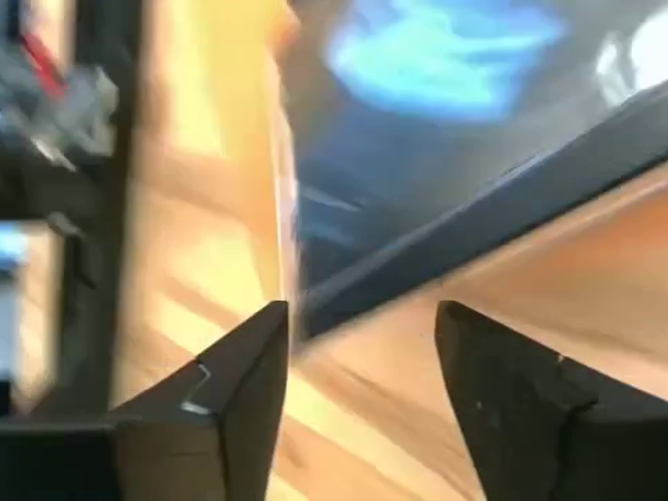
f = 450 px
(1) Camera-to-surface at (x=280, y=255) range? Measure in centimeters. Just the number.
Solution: 24
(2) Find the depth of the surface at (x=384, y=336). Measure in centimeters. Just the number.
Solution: 22
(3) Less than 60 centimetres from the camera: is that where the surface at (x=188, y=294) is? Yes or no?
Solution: Yes
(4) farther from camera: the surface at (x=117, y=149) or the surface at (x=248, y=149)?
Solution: surface at (x=117, y=149)
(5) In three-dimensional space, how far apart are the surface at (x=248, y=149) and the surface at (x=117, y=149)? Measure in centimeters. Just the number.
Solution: 12
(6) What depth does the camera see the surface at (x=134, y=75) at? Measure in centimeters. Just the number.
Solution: 30
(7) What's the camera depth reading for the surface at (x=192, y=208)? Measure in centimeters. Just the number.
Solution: 28
